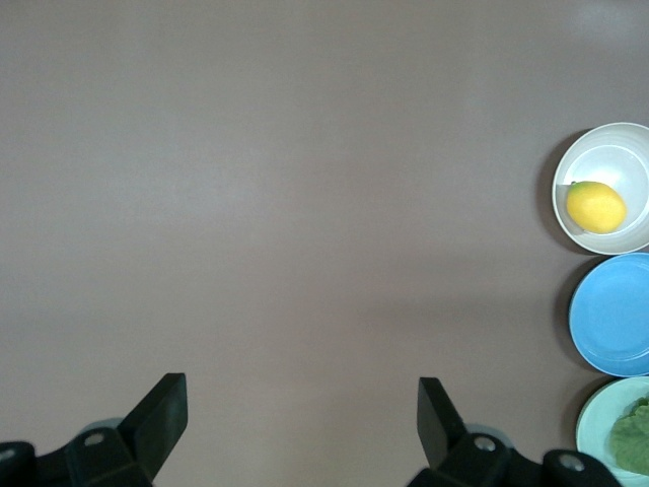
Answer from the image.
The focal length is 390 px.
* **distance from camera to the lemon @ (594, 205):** 55.9 cm.
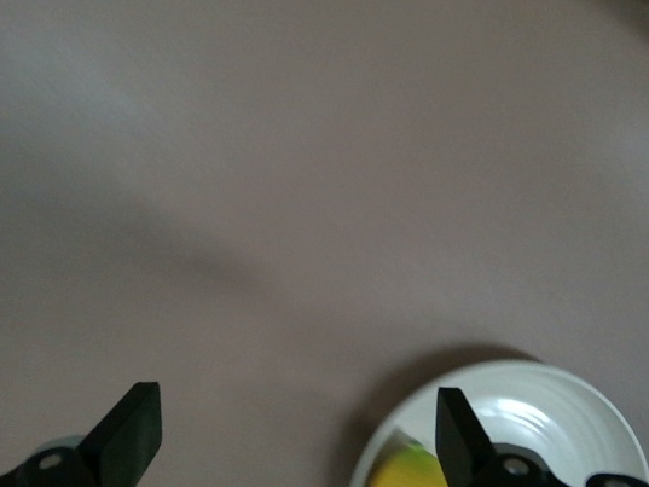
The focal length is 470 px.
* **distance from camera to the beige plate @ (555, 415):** 27.4 cm.
